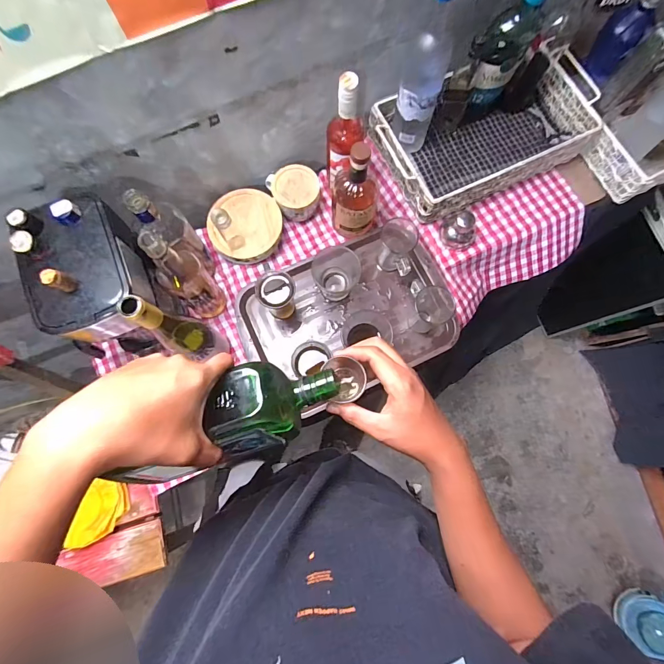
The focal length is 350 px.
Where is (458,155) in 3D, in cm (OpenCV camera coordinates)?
(27.6, -38.4, 76.2)

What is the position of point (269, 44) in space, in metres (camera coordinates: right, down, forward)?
(-0.090, -0.415, 0.503)

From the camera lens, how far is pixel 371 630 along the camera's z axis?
21.9cm

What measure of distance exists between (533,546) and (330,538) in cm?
133.0

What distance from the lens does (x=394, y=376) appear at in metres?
0.336

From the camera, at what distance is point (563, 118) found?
75.3 cm

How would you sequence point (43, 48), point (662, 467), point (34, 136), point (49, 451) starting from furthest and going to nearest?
point (662, 467) → point (34, 136) → point (43, 48) → point (49, 451)

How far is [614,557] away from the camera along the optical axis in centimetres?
124.5

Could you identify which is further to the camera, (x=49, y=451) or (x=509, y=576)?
(x=509, y=576)

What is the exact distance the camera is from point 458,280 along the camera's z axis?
2.432 ft

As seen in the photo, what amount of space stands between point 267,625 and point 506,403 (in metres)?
1.379

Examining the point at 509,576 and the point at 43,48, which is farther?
the point at 43,48

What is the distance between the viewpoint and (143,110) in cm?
51.2

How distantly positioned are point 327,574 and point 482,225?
69.3 centimetres

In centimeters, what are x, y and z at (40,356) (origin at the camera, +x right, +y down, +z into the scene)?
(-83.1, 7.0, 99.6)

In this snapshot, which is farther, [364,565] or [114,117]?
[114,117]

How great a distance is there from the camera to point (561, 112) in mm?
751

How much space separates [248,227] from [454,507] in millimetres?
615

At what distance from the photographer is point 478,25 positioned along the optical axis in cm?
62.2

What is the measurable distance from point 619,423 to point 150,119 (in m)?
1.764

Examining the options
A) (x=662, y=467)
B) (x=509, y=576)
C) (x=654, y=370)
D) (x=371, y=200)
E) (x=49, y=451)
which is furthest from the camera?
(x=662, y=467)

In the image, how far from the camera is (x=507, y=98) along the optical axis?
74.7cm

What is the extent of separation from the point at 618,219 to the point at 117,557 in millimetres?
1596
